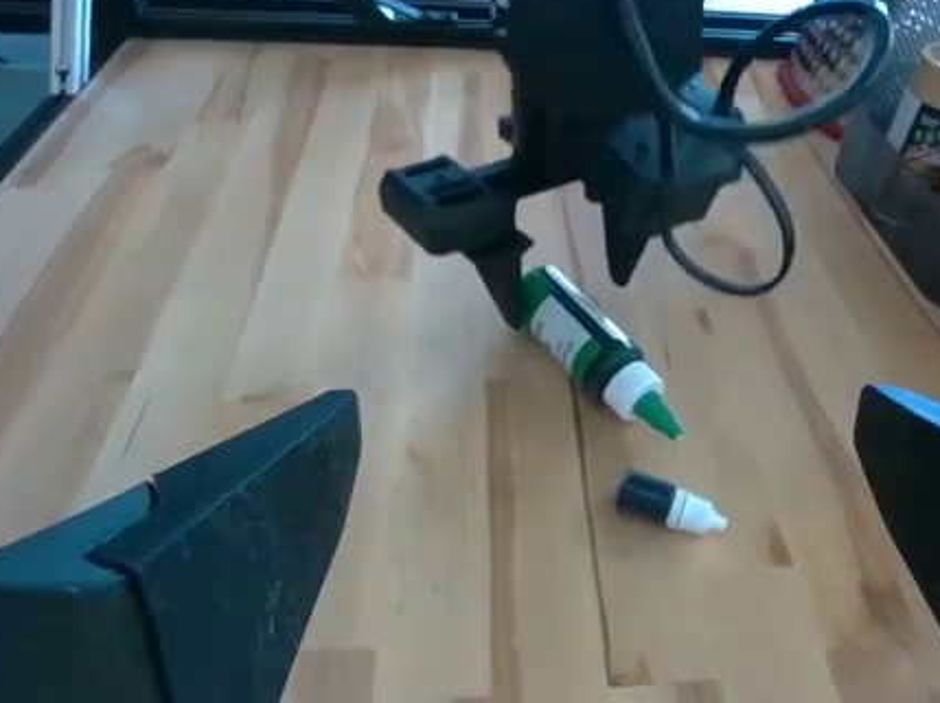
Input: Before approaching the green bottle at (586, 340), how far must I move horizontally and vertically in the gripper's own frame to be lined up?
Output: Right by 0.3 cm, down by 8.5 cm
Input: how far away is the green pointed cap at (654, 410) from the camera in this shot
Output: Roughly 33.7 cm
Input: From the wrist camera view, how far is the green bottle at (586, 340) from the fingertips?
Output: Roughly 24.4 cm
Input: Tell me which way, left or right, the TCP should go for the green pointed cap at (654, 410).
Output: Right
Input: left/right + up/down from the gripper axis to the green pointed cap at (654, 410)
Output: Right by 3.4 cm, down by 11.0 cm
